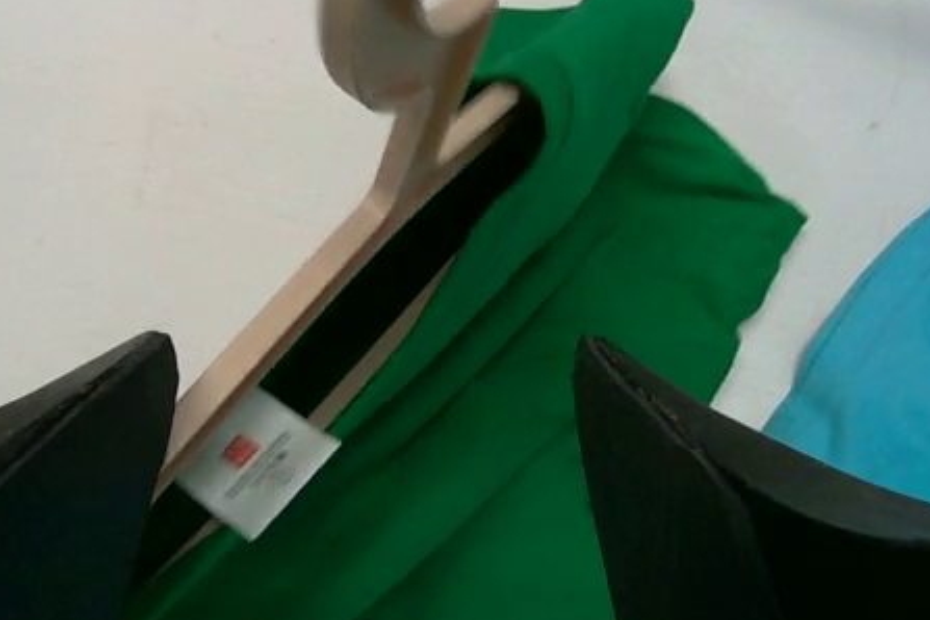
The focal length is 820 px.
How far ahead along the tool axis is the t-shirt at pixel (419, 606) from the TCP in inches? Tell me briefly.
Approximately 1.1 inches.
does the gripper need to shift right to line up with the t-shirt at pixel (419, 606)
Yes or no?
Yes
